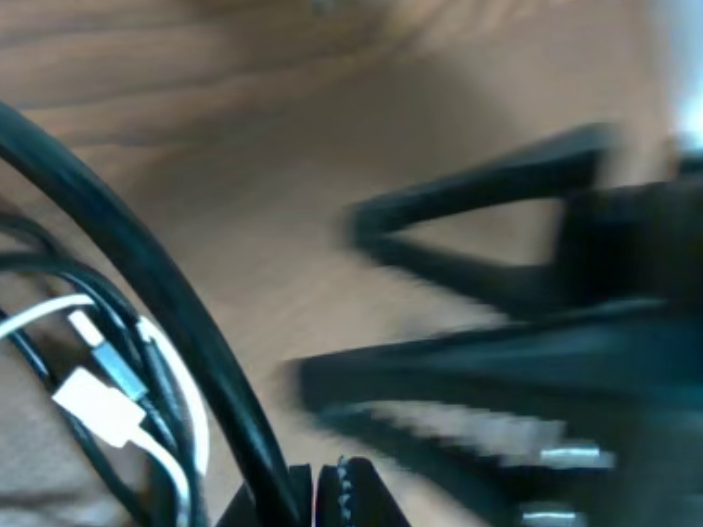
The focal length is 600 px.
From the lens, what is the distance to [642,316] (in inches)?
4.60

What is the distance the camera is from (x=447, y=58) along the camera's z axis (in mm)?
376

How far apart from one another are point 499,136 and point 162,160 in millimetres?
247

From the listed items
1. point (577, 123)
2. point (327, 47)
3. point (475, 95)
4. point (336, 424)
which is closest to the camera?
point (336, 424)

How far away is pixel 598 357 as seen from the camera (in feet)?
0.352

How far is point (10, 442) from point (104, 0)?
0.161m

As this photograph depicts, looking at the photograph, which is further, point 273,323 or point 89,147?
point 273,323

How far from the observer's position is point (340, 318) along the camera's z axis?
10.97 inches

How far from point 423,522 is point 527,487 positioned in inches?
7.01

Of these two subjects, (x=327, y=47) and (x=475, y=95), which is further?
(x=475, y=95)

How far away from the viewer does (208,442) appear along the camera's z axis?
220 mm

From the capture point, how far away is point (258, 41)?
273mm

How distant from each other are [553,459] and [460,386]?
0.026 meters

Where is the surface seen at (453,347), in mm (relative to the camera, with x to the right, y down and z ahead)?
(20, 17, 122)

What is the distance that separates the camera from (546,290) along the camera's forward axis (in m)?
0.179

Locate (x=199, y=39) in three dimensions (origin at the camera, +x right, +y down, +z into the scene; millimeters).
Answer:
(-64, -94, 251)

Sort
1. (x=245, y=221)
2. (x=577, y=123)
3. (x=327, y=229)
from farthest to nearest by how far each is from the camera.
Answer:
(x=577, y=123), (x=327, y=229), (x=245, y=221)

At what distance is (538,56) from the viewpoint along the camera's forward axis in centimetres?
46.1

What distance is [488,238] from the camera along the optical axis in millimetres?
372

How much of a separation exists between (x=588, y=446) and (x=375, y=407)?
1.89 inches

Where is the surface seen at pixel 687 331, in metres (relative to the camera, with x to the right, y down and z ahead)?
(0.060, 0.012, 0.111)

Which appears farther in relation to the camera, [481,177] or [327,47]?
[327,47]

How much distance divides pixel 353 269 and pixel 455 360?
17.3 cm
